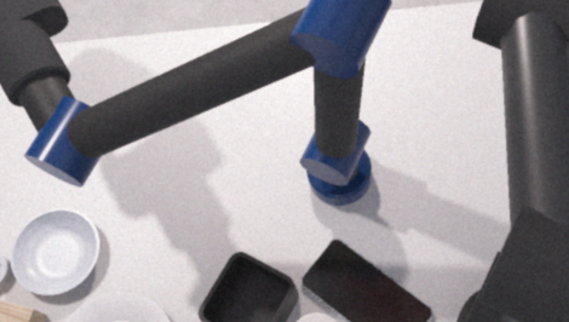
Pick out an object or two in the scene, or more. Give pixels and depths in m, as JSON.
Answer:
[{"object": "block", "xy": [1, 320], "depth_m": 0.980}, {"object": "bin", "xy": [249, 303], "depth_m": 0.986}, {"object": "bowl", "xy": [55, 251], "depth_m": 1.042}]

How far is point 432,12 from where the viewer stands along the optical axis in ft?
3.638

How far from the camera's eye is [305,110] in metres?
1.076

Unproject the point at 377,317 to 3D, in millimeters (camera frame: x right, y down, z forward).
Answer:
(113, 191, 954)

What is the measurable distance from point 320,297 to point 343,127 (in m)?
0.256

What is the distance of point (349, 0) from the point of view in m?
0.627

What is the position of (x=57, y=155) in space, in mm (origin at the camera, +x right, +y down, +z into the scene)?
(-218, -6, 779)

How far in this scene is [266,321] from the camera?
975 mm

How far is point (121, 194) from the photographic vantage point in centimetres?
106.4

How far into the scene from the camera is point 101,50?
115.1 centimetres

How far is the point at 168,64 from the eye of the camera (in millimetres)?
1129

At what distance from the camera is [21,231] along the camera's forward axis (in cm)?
103.8
